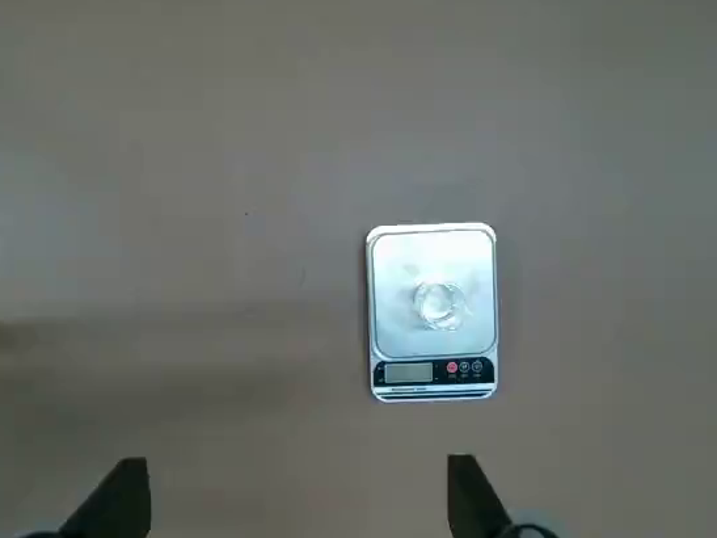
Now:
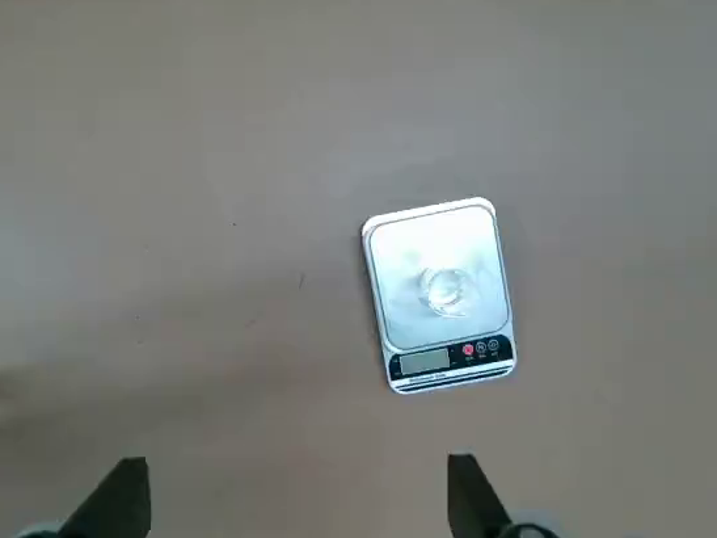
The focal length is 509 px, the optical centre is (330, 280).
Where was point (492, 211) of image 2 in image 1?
[493, 238]
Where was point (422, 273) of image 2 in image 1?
[418, 287]
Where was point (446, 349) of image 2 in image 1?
[430, 364]
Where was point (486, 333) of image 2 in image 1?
[471, 354]
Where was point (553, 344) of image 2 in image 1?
[535, 374]
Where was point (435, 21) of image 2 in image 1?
[462, 54]
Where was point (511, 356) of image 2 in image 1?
[493, 380]
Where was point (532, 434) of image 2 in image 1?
[504, 460]
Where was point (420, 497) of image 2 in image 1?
[387, 507]
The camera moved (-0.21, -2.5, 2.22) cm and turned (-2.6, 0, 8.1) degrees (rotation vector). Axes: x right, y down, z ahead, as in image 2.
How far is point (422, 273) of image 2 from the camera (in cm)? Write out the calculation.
Same point in image 1: (418, 287)
Lens distortion: small
Corrected for the turn = (418, 287) rotated by (2.6, 0, -8.1) degrees = (417, 251)
Shift in y = 251 - 273 = -22 px
Pixels from centre = 251 - 280 = -29 px
Depth = (focal length * move down - pixels from centre * move ahead) / shift = (509 * (-2.5) - (-29) * 2.22) / (-22) = (-1272.5 - (-64.38)) / (-22) = -1208.12 / (-22) = 54.9 cm
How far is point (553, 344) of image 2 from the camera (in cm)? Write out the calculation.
Same point in image 1: (535, 374)
Lens distortion: small
Corrected for the turn = (535, 374) rotated by (2.6, 0, -8.1) degrees = (543, 321)
Shift in y = 321 - 344 = -23 px
Pixels from centre = 321 - 280 = 41 px
Depth = (focal length * move down - pixels from centre * move ahead) / shift = (509 * (-2.5) - 41 * 2.22) / (-23) = (-1272.5 - 91.02) / (-23) = -1363.52 / (-23) = 59.3 cm
